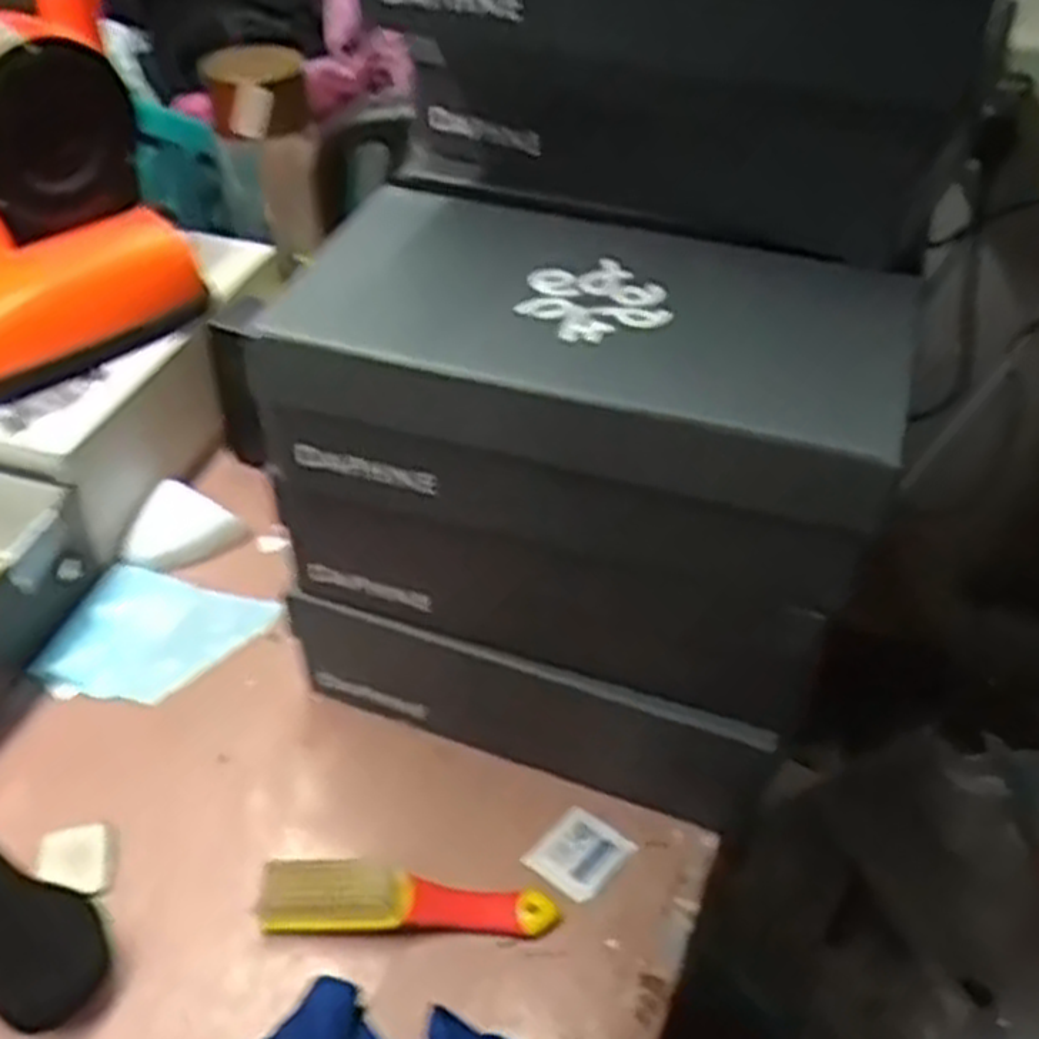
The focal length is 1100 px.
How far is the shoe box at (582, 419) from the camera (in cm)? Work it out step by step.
Edge pixels: (247, 347), (900, 466)
Physical size parallel to the image plane ~ 34.0 cm
Size in pixels = sqrt((900 - 247)**2 + (466 - 347)**2) = 664 px
Distance = focal length * physical size / size in pixels = 1100 * 34.0 / 664 = 56.3 cm
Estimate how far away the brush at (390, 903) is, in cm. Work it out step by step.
Edge pixels: (257, 895), (556, 903)
Physical size parallel to the image plane ~ 15.8 cm
Size in pixels = sqrt((556 - 257)**2 + (903 - 895)**2) = 299 px
Distance = focal length * physical size / size in pixels = 1100 * 15.8 / 299 = 58.1 cm
